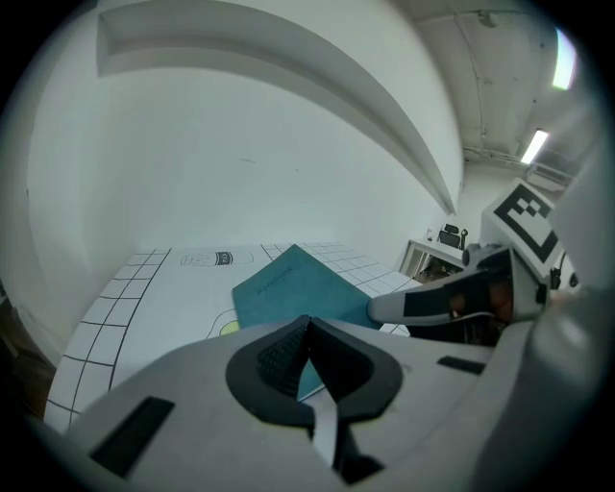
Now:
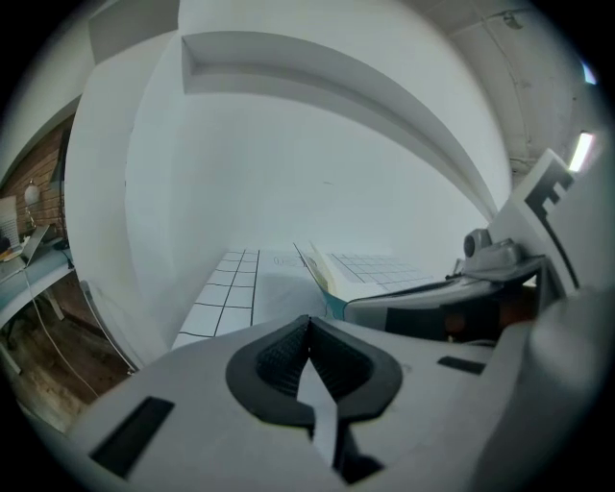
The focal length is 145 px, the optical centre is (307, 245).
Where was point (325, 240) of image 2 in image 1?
[250, 230]
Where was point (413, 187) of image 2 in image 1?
[357, 167]
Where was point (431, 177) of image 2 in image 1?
[379, 157]
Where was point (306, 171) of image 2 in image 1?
[219, 148]
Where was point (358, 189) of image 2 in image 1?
[288, 168]
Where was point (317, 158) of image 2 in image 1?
[234, 132]
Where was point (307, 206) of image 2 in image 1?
[223, 190]
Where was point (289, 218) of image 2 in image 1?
[202, 207]
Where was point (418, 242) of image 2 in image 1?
[365, 226]
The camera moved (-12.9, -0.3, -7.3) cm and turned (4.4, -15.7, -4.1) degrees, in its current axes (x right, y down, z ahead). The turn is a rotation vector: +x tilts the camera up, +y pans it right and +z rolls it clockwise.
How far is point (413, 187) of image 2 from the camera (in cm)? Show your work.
In image 1: (357, 167)
Lens distortion: too large to triangulate
Depth by eye: about 65.3 cm
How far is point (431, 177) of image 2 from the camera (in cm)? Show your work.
In image 1: (379, 157)
Lens distortion: too large to triangulate
Depth by eye: about 67.7 cm
